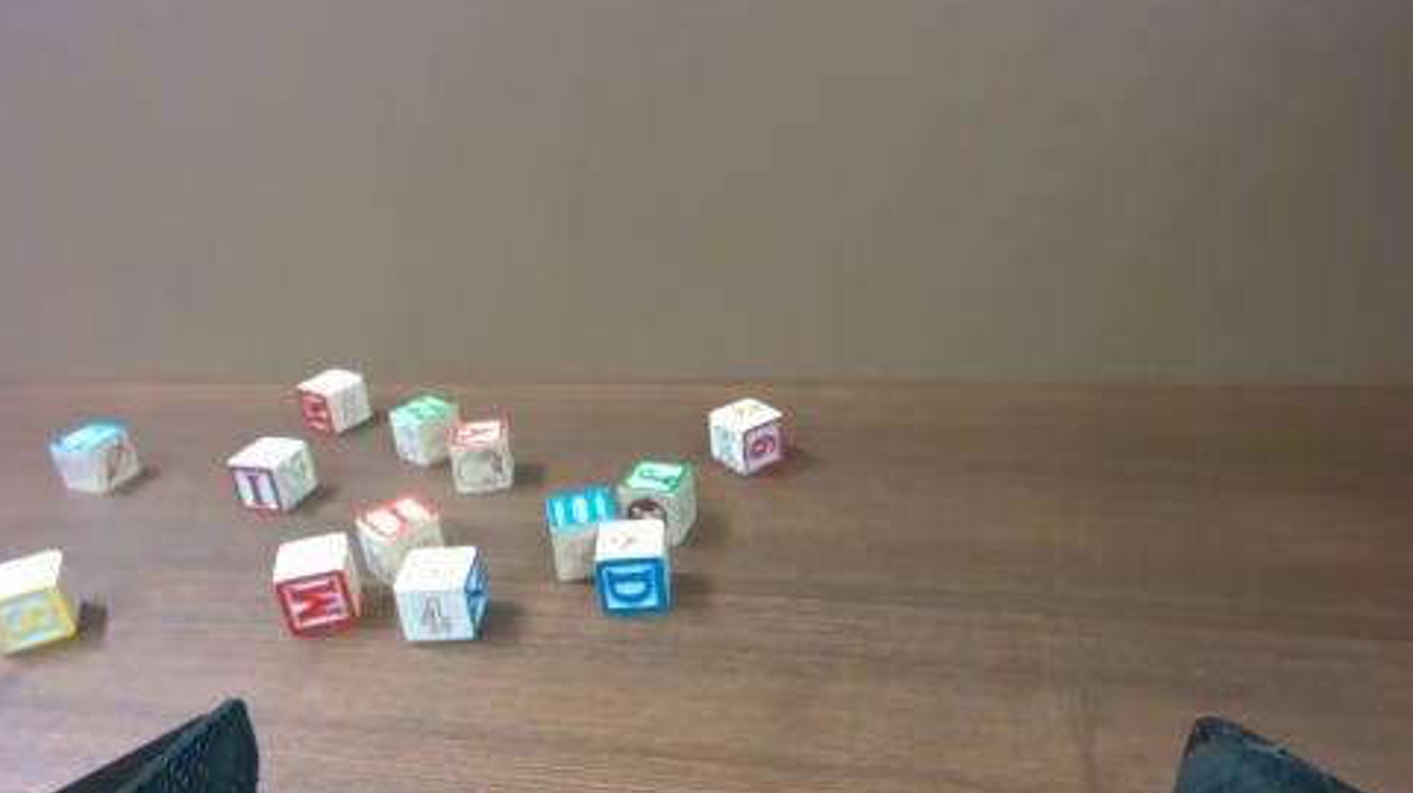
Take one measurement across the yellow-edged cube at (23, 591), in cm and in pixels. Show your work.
Physical size ~ 3.9 cm
Edge pixels: (14, 563), (41, 643)
Size in the image = sqrt((41 - 14)**2 + (643 - 563)**2) = 84 px
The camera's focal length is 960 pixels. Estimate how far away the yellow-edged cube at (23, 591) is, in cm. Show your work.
Depth = focal length * physical size / size in the image = 960 * 3.9 / 84 = 44.6 cm
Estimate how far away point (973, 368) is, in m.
0.62
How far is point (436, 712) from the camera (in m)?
0.37
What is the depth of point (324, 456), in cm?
58.5
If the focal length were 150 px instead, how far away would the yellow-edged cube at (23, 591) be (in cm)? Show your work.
Depth = focal length * physical size / size in the image = 150 * 3.9 / 84 = 7.0 cm
